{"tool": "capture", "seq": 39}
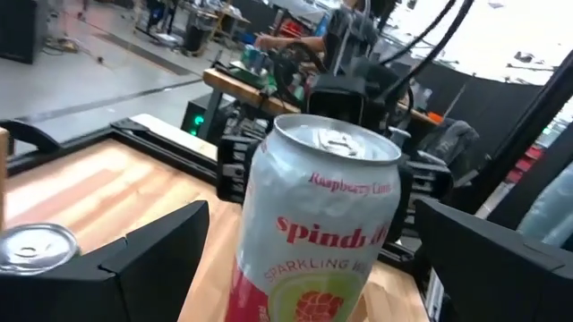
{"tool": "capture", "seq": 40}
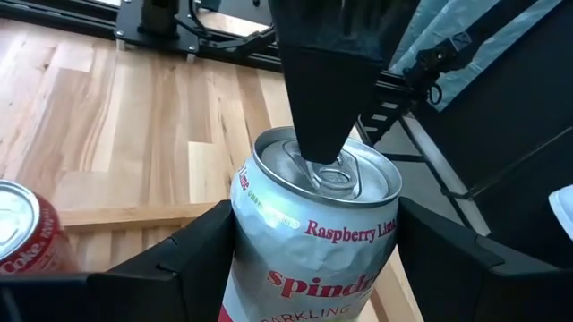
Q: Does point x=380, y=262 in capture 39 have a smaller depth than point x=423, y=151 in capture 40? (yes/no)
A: Yes
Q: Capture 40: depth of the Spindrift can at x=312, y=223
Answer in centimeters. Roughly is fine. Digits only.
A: 8
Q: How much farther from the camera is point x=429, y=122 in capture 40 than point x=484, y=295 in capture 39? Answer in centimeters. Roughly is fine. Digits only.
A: 198
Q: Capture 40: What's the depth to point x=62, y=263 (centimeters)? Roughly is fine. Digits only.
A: 19
